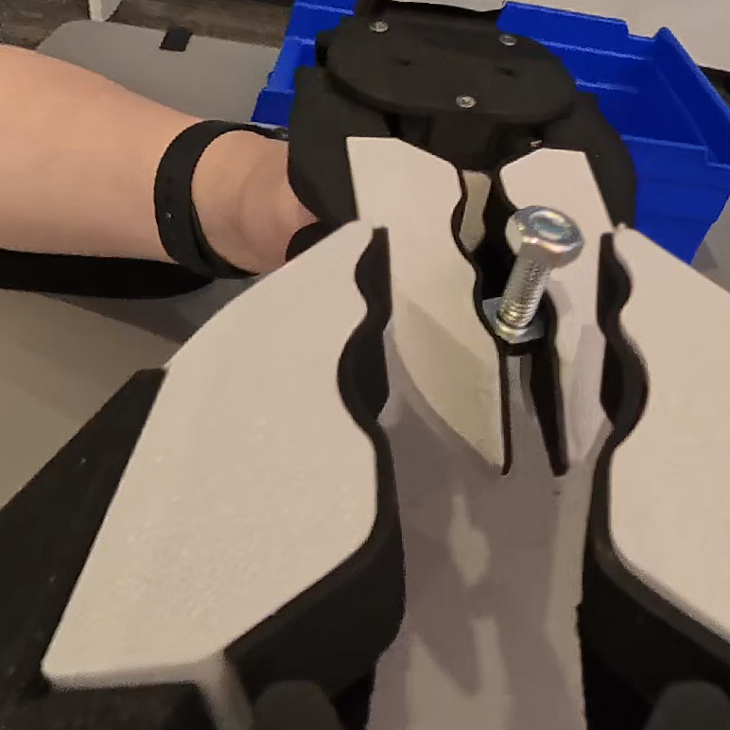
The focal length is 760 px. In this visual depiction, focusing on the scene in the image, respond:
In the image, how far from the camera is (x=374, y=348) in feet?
0.332

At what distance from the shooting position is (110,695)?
67 mm

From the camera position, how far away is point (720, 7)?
2.575 m

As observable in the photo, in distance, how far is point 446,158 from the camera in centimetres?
20.8

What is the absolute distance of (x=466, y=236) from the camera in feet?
0.702

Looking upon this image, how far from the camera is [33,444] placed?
13.78 inches

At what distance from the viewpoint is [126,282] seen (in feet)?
1.371
